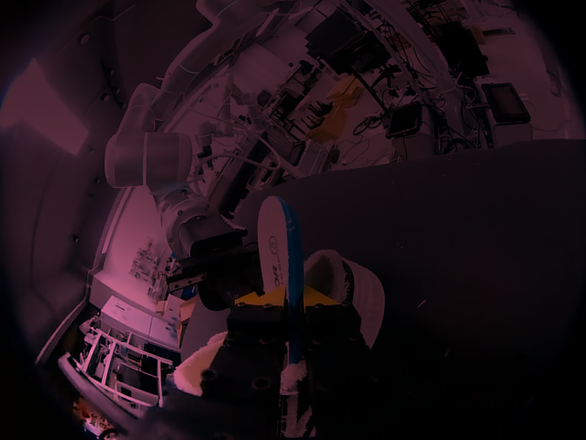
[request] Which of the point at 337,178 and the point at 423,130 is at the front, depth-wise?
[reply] the point at 337,178
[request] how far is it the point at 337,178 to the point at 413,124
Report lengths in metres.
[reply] about 0.796 meters
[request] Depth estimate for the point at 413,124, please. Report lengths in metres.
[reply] about 0.726 meters
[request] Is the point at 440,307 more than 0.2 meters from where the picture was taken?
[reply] no
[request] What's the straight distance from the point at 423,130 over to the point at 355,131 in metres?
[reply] about 1.257 meters
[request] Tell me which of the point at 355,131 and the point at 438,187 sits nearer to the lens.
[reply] the point at 438,187
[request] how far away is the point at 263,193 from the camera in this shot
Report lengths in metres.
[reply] about 0.509 meters
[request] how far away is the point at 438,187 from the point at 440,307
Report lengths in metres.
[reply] about 0.104 meters
